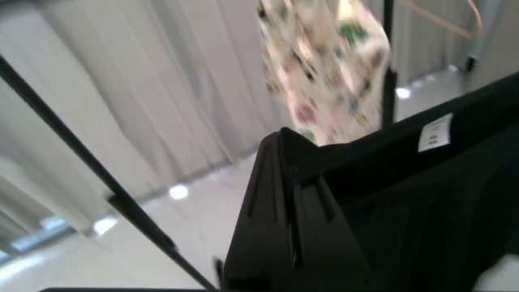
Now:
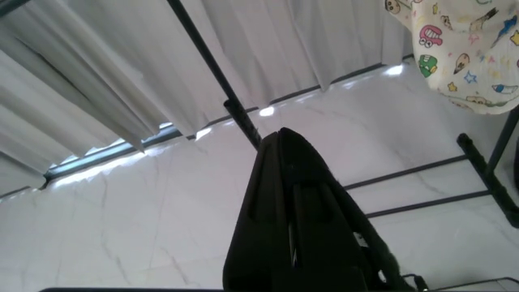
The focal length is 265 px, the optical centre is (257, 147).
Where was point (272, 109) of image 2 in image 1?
[183, 187]
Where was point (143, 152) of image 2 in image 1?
[21, 261]
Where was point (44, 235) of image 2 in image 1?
out of view
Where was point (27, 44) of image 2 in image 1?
out of view
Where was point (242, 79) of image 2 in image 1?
[147, 160]
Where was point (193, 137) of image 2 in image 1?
[92, 232]
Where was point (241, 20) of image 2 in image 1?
[141, 103]
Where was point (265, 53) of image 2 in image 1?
[170, 132]
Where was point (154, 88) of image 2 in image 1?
[36, 180]
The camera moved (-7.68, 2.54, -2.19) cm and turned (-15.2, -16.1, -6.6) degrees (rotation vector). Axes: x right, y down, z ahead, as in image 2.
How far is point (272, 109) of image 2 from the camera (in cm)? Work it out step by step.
Match in image 1: (183, 187)
Lens distortion: small
Corrected for the turn = (183, 187) rotated by (15.2, 16.1, 6.6) degrees = (260, 112)
Parallax in x = 260 - 272 = -12 px
Pixels from centre = 260 - 257 = 3 px
Depth = (focal length * move right - pixels from centre * move ahead) / parallax = (265 * (-7.68) - 3 * (-2.19)) / (-12) = (-2035.2 - (-6.57)) / (-12) = -2028.63 / (-12) = 169.1 cm
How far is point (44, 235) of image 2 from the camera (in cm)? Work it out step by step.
Match in image 1: out of view, so can't triangulate
Depth by eye ≈ 185.5 cm
